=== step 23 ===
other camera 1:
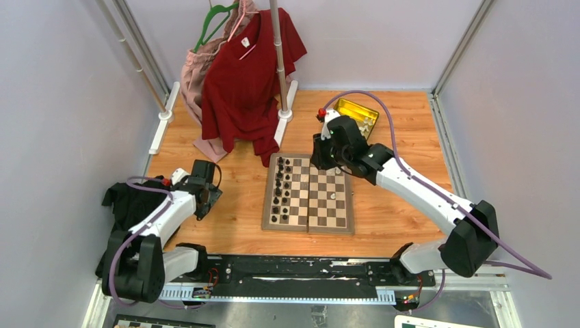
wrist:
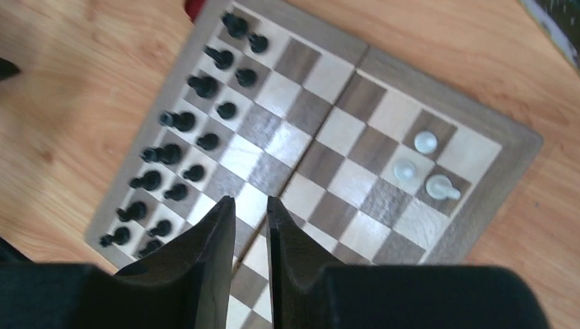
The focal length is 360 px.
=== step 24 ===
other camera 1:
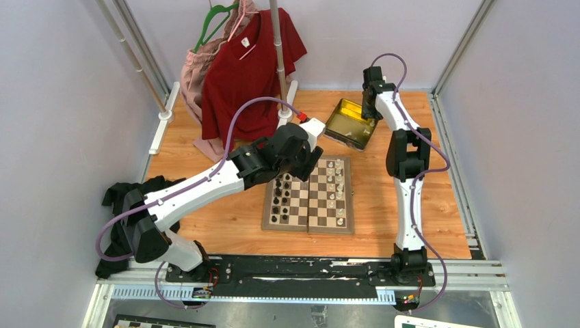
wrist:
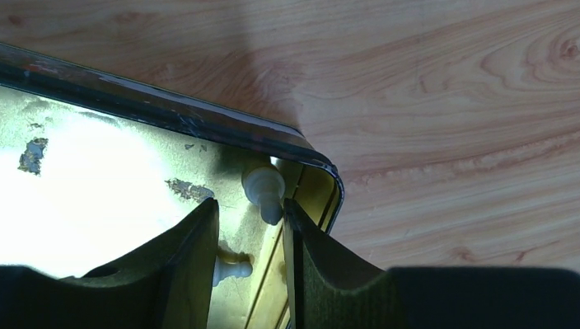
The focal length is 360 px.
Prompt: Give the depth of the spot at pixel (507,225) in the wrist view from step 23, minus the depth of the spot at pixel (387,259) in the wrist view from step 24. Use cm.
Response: 8.3

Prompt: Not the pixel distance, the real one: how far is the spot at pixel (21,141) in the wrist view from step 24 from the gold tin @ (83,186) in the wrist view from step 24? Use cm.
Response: 3.2

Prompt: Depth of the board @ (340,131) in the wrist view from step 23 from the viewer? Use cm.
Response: 28.7

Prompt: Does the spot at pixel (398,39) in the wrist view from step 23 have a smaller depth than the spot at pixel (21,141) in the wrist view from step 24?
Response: No.

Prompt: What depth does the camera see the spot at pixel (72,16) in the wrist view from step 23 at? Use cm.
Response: 35.9

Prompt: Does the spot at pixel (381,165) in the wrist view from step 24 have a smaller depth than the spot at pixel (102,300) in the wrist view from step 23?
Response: No.

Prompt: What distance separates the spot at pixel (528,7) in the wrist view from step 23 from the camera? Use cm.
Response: 28.2

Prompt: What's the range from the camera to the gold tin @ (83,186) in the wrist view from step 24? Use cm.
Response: 15.8

